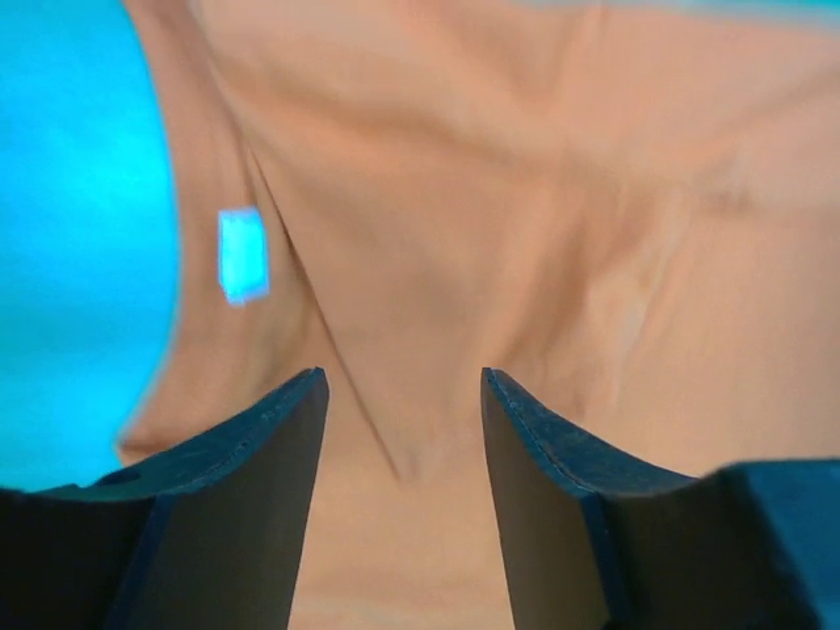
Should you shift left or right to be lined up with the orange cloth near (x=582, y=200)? Right.
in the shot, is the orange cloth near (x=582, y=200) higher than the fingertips Yes.
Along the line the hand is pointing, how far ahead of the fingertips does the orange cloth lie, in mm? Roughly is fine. 114 mm.
